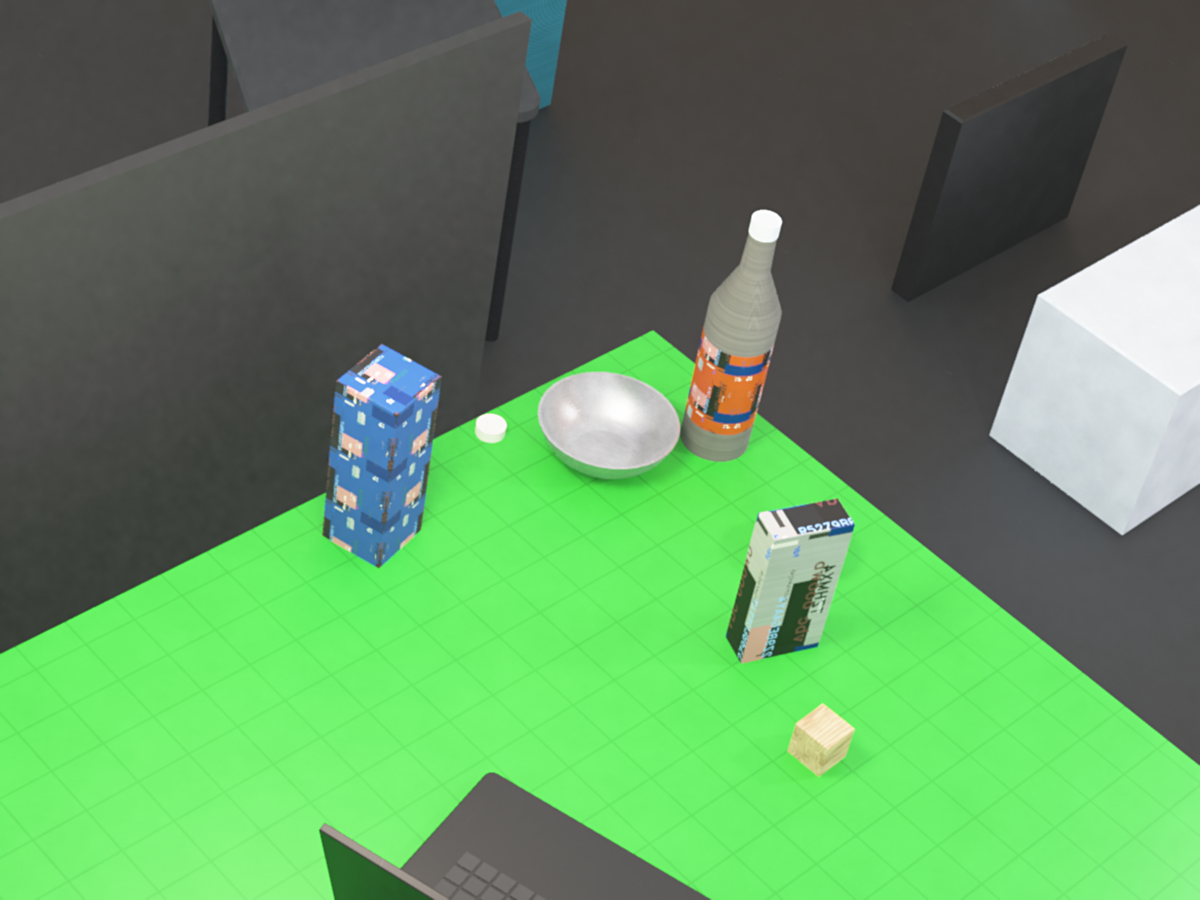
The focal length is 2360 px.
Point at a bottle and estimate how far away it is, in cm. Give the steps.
Location: (735, 351)
Opposite edges: (704, 327), (773, 344)
Size in pixels = sqrt((773 - 704)**2 + (344 - 327)**2) = 71 px
Physical size ~ 7.4 cm
Distance = focal length * physical size / size in pixels = 2360 * 7.4 / 71 = 246.0 cm
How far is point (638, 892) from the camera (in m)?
2.097
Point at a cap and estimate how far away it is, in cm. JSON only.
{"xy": [490, 428], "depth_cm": 251.6}
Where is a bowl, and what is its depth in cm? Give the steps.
Location: (608, 424)
Opposite edges: (540, 425), (679, 425)
Size in pixels = 679 - 540 = 139 px
Physical size ~ 14.9 cm
Distance = focal length * physical size / size in pixels = 2360 * 14.9 / 139 = 253.0 cm
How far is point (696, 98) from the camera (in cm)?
440.4
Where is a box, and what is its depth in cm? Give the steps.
Location: (380, 455)
Opposite edges: (330, 450), (429, 462)
Size in pixels = sqrt((429 - 330)**2 + (462 - 450)**2) = 100 px
Physical size ~ 10.0 cm
Distance = focal length * physical size / size in pixels = 2360 * 10.0 / 100 = 236.0 cm
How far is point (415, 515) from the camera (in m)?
2.374
